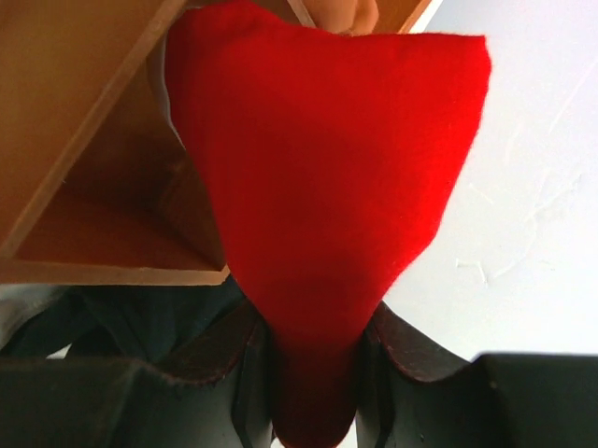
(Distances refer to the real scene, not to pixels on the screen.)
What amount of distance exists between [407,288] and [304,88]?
0.277m

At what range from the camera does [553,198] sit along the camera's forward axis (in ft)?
0.910

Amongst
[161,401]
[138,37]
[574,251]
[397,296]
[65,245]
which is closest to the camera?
[161,401]

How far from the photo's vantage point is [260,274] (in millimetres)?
95

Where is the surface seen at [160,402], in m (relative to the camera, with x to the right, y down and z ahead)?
(-0.011, 0.014, 0.031)

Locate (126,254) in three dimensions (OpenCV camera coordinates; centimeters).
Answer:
(-5.2, 0.9, 12.5)

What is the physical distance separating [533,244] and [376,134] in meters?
0.259

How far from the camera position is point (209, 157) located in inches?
3.62

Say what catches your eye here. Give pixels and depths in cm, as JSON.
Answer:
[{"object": "dark garment", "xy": [134, 322], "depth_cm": 15.9}, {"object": "orange wooden compartment tray", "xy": [88, 271], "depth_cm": 10.8}, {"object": "underwear", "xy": [330, 178], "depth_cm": 8.4}]

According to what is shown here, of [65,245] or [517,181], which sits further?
[517,181]

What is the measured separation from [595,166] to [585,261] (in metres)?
0.066

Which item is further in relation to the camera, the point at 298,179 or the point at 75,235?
the point at 75,235

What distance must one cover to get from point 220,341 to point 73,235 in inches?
2.45

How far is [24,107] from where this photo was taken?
9.1 centimetres

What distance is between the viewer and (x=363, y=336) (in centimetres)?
8.0

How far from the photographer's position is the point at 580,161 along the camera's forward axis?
269mm

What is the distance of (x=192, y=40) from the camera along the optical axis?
87mm

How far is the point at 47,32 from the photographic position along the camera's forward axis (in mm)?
92
